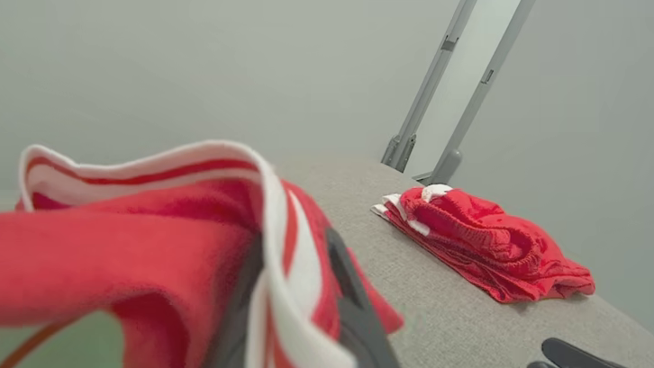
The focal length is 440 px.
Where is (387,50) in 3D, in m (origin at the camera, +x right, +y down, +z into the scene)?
(0.130, -0.287, 0.975)

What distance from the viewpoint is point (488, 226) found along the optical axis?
367 millimetres

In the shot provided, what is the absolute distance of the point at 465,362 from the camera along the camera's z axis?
0.269 meters

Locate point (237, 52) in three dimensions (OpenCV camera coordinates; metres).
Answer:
(-0.142, -0.208, 0.707)

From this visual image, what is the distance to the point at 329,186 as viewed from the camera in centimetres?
41.5

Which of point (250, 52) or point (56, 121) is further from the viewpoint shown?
point (250, 52)

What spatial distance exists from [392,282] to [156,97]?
48.8 centimetres

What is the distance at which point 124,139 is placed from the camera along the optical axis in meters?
0.643

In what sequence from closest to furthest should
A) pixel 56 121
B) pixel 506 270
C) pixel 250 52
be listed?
1. pixel 506 270
2. pixel 56 121
3. pixel 250 52

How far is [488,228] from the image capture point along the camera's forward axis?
0.360m

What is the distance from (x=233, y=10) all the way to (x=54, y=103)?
0.932 ft

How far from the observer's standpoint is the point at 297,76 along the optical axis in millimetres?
824

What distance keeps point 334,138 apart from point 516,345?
734 millimetres

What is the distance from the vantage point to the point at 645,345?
0.385 metres

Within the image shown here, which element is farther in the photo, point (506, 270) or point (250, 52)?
point (250, 52)

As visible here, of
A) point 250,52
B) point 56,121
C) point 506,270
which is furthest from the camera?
point 250,52

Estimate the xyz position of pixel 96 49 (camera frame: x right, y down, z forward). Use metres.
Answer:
(-0.291, -0.170, 0.555)

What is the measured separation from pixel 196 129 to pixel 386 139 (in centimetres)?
56.8

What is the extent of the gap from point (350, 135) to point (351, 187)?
61.7 cm

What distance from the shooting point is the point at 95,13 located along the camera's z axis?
533 millimetres

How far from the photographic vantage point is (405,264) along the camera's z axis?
34.2cm

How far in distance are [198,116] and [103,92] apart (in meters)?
0.157
